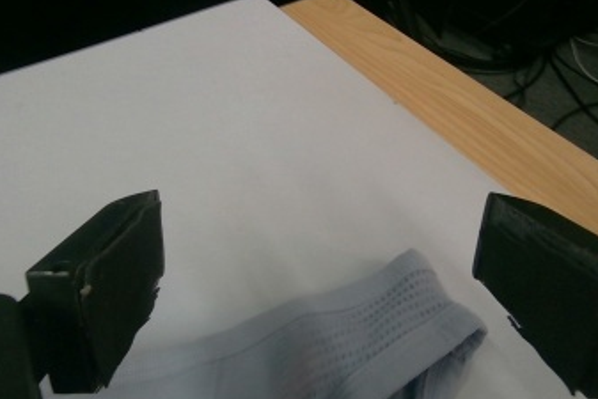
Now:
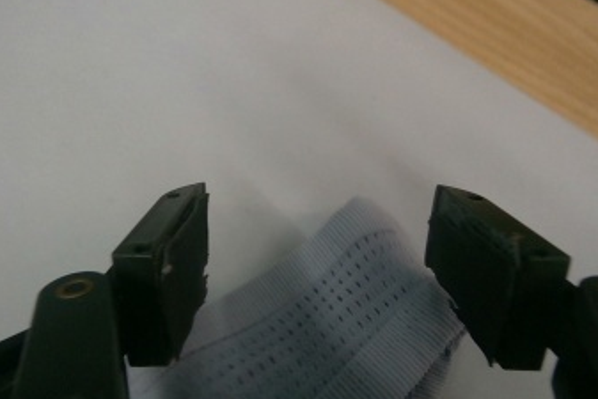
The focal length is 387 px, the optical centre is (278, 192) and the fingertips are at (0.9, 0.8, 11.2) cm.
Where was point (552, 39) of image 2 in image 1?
[554, 173]
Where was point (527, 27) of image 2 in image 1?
[536, 162]
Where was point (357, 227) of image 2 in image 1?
[411, 265]
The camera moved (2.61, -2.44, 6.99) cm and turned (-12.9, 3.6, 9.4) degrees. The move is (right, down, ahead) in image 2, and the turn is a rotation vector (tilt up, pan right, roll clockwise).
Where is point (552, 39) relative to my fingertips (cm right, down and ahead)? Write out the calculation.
In image 1: (554, 173)
Lens distortion: small
Without the rotation = (554, 173) rotated by (12.9, -3.6, -9.4) degrees = (517, 42)
Shift in x = 517 - 552 = -35 px
Pixels from centre = 517 - 278 = 239 px
Depth = (focal length * move right - pixels from centre * move ahead) / shift = (387 * 2.61 - 239 * 6.99) / (-35) = (1010.07 - 1670.61) / (-35) = -660.54 / (-35) = 18.9 cm
Right of the camera: about 13.6 cm
Down from the camera: about -7.6 cm
From the fingertips = (right, down, depth) - fingertips = (13.6, -7.6, 18.9) - (0.9, 0.8, 11.2) = (12.7, -8.4, 7.7) cm
Between the fingers? no
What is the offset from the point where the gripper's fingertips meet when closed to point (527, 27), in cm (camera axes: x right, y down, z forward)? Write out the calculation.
In image 1: (536, 162)
Lens distortion: small
Without the rotation = (536, 162) rotated by (12.9, -3.6, -9.4) degrees = (500, 33)
Shift in x = 500 - 527 = -27 px
Pixels from centre = 500 - 278 = 222 px
Depth = (focal length * move right - pixels from centre * move ahead) / shift = (387 * 2.61 - 222 * 6.99) / (-27) = (1010.07 - 1551.78) / (-27) = -541.71 / (-27) = 20.1 cm
Right of the camera: about 13.1 cm
Down from the camera: about -8.6 cm
From the fingertips = (right, down, depth) - fingertips = (13.1, -8.6, 20.1) - (0.9, 0.8, 11.2) = (12.2, -9.4, 8.9) cm
Between the fingers? no
